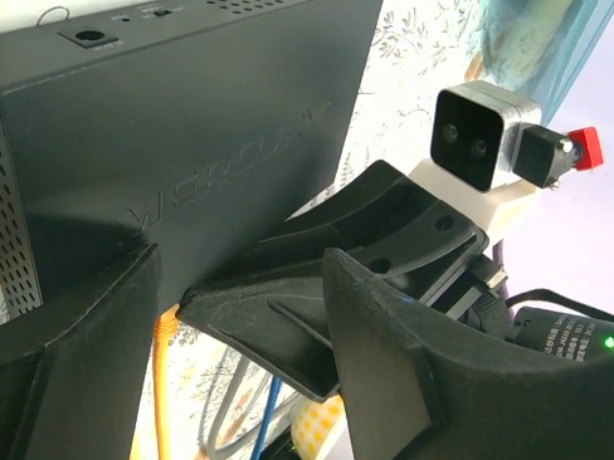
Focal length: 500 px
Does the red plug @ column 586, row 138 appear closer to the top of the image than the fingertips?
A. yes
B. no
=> A.
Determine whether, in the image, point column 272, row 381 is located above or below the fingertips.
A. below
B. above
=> A.
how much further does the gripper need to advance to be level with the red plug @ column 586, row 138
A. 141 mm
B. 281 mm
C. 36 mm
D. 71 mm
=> D.
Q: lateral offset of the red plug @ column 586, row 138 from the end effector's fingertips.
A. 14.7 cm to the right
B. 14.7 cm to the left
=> A.
